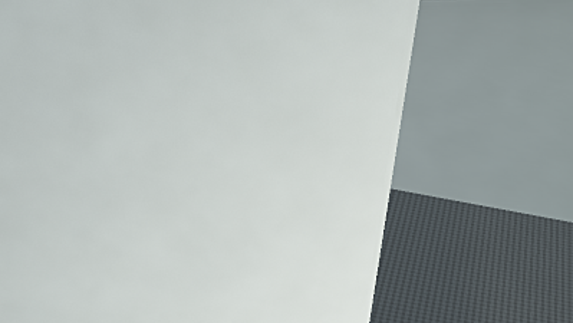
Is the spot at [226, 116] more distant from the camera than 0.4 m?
yes
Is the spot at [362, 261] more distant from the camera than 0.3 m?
yes
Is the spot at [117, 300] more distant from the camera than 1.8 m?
no
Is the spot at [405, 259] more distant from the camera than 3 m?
no
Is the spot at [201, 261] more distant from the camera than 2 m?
no
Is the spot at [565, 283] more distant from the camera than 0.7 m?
yes
